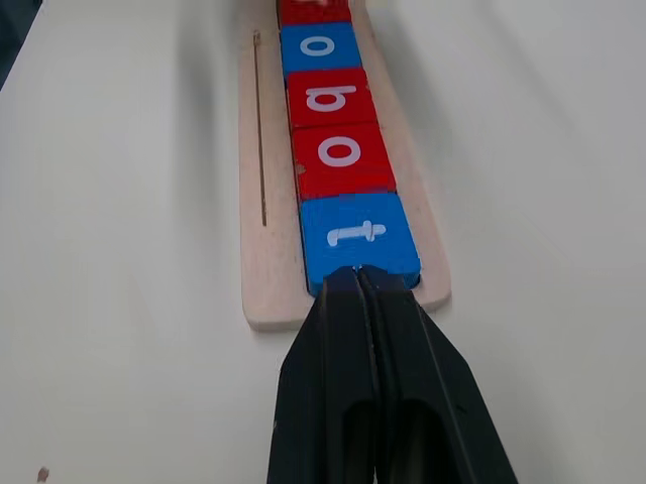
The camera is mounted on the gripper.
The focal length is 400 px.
hey which is further back, the spot at pixel x=458, y=209 or the spot at pixel x=331, y=231

spot at pixel x=458, y=209

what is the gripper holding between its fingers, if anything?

nothing, the fingers are closed

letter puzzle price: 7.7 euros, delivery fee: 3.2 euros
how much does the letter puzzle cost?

7.7 euros

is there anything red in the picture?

yes, there are red pieces in the row.

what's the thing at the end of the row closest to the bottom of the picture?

it's a blue tile with a white letter t on it.

Checking: how far is the spot at pixel x=219, y=182 from my camera right now? Give it in centimeters. Digits only.

15

